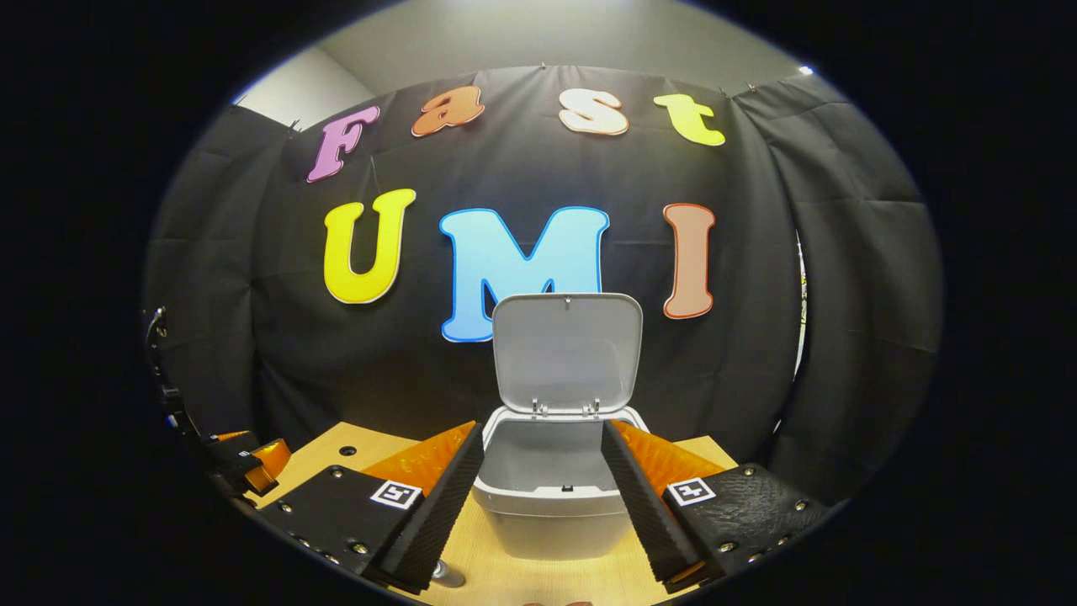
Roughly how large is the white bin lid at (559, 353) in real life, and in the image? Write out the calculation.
Real span: about 18.5 cm
Opposite edges: (494, 353), (639, 353)
Span in pixels = 639 - 494 = 145 px
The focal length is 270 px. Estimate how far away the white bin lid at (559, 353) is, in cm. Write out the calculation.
Depth = focal length * real span / span in pixels = 270 * 18.5 / 145 = 34.4 cm
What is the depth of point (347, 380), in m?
0.56
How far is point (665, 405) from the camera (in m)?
0.56
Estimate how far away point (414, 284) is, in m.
0.53
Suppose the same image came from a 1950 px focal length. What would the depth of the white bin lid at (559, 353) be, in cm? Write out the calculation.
Depth = focal length * real span / span in pixels = 1950 * 18.5 / 145 = 248.8 cm
